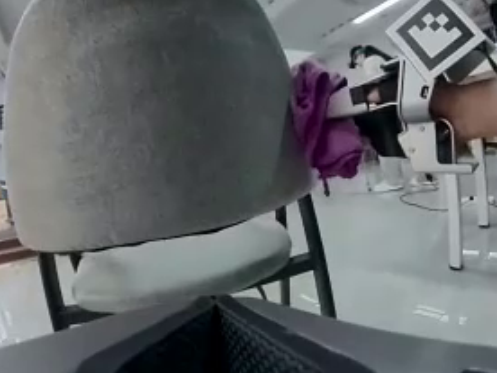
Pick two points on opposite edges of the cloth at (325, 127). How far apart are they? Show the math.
Actual size ≈ 14.3 cm
Edges: (309, 62), (338, 176)
Apparent size = √((338 − 309)² + (176 − 62)²) = 118 px
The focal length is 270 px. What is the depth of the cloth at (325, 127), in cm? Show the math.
Depth = focal length × actual size / apparent size = 270 × 14.3 / 118 = 32.7 cm
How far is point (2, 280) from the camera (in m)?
1.92
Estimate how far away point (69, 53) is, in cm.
22.1
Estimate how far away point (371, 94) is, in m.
0.25
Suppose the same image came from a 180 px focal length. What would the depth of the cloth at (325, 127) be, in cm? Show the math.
Depth = focal length × actual size / apparent size = 180 × 14.3 / 118 = 21.8 cm
